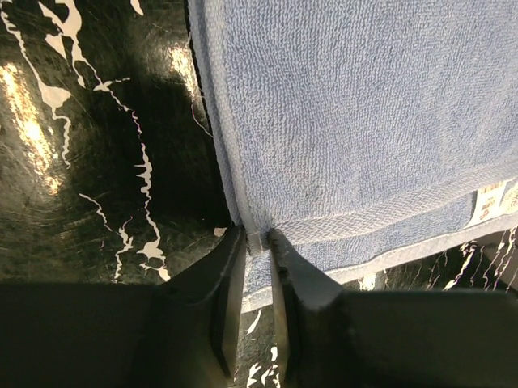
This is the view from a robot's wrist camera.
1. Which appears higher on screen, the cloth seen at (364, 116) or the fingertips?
The cloth seen at (364, 116) is higher in the frame.
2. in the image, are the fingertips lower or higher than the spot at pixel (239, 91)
The fingertips are lower in the image.
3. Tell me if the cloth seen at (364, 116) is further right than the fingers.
Yes
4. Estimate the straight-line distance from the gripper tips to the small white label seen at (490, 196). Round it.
The small white label seen at (490, 196) is 17 cm away.
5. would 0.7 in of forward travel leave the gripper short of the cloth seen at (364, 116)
Yes
